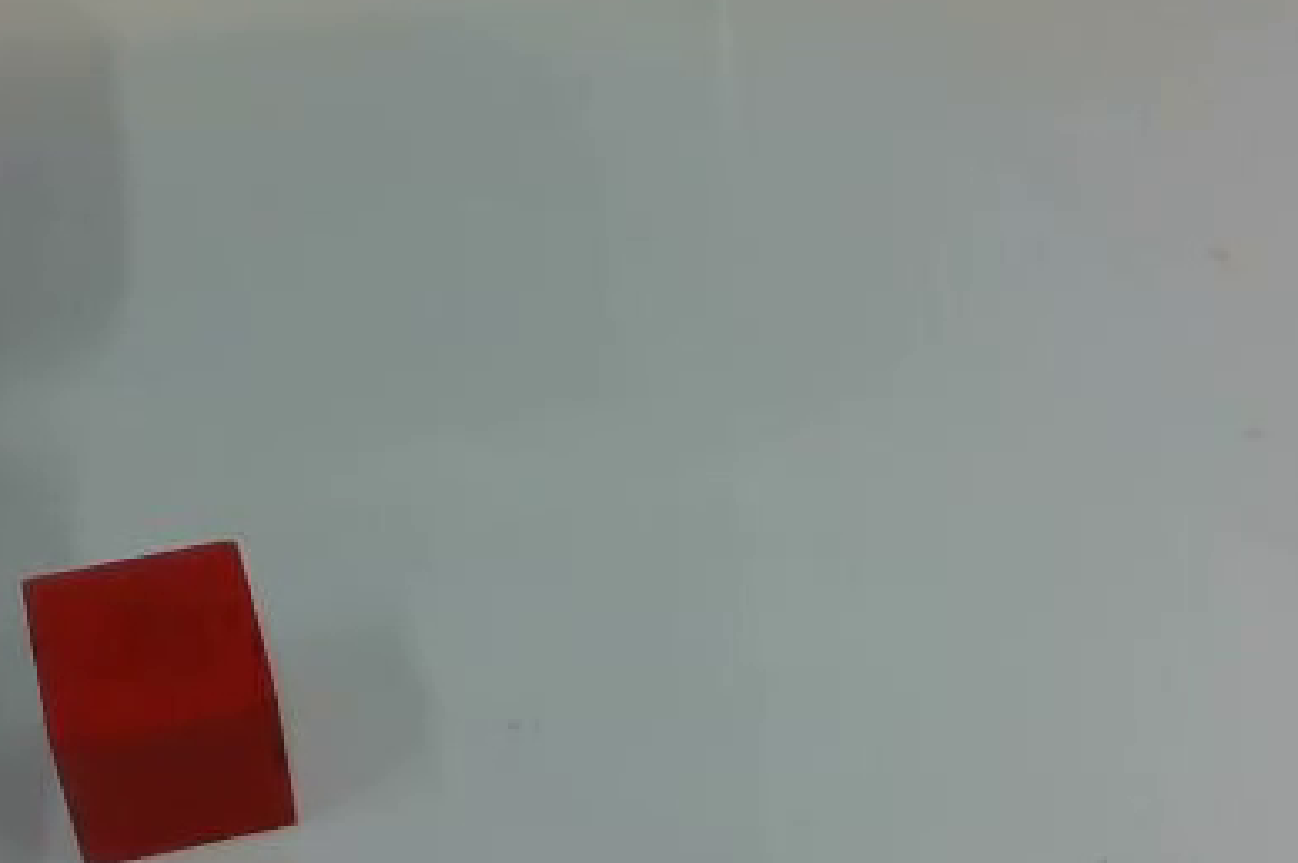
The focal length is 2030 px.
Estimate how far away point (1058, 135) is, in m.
0.630
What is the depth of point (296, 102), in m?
0.651
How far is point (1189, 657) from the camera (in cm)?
49.6
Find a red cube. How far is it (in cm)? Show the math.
Position in the image: (148, 643)
Opposite edges: (130, 561), (187, 844)
Size in the image = sqrt((187 - 130)**2 + (844 - 561)**2) = 289 px
Actual size ~ 6.5 cm
Distance from the camera = focal length * actual size / size in the image = 2030 * 6.5 / 289 = 45.7 cm
